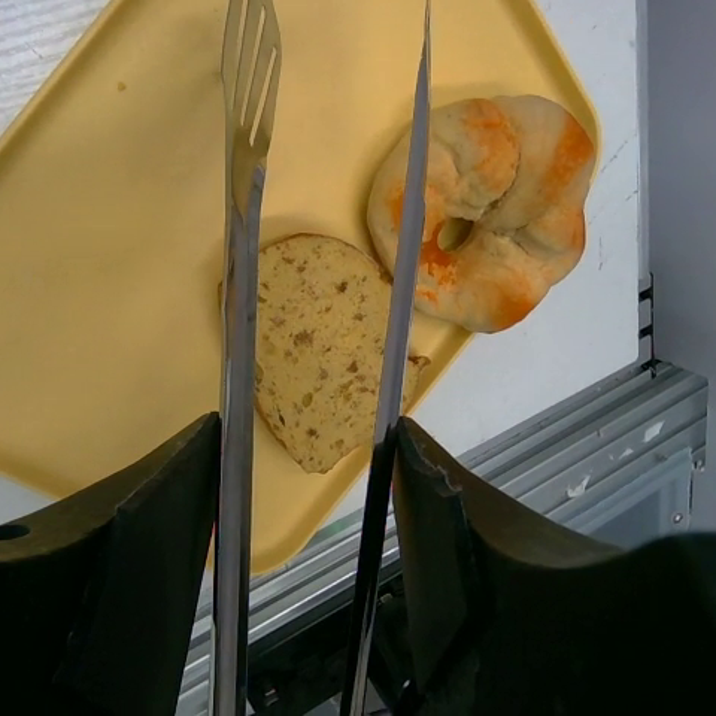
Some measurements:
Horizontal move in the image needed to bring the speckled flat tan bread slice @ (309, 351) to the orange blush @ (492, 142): right.
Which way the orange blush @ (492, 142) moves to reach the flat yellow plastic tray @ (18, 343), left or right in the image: left.
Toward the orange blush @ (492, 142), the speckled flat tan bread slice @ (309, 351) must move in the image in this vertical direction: up.
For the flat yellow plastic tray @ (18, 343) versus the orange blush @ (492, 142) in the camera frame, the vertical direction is down.
